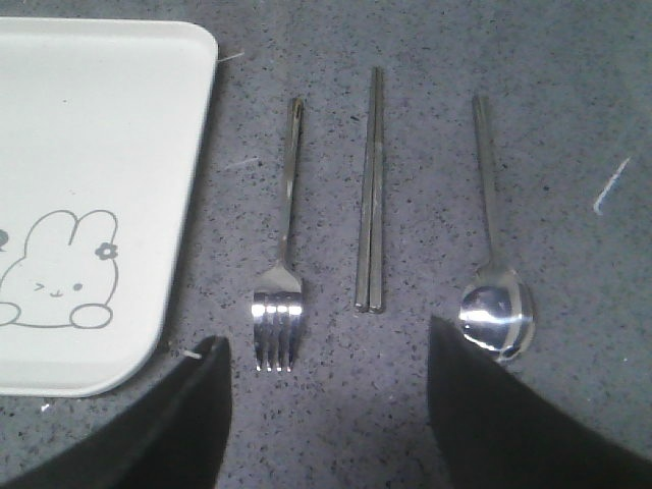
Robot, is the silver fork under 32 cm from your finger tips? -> Yes
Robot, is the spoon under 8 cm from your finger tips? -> No
